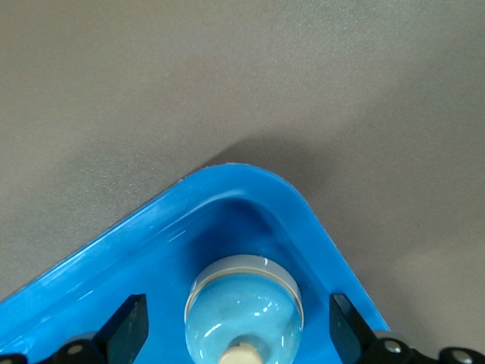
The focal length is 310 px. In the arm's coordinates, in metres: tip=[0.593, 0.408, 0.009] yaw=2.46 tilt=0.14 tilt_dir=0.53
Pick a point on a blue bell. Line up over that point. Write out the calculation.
Blue bell: at (242, 314)
Going straight down, the gripper lands at: (238, 298)
Error right in the picture ≈ 0.004 m
Error up in the picture ≈ 0.007 m, ignoring height (the point only appears below the landing spot because of the viewpoint)
Picture right, in the arm's axes = (cos(yaw), sin(yaw)) = (cos(2.46), sin(2.46)) = (-0.777, 0.630)
Picture up, in the arm's axes = (-sin(yaw), cos(yaw)) = (-0.630, -0.777)
Move = error right × picture right + error up × picture up = 0.004 × (-0.777, 0.630) + 0.007 × (-0.630, -0.777) = (-0.008, -0.003) m
New position = tip + move = (0.593, 0.408) + (-0.008, -0.003) = (0.585, 0.405) m
Distance to move = √((-0.008)² + (-0.003)²) = 0.009 m
Lined up already (within 0.02 m)? 0.009 < 0.02, so yes
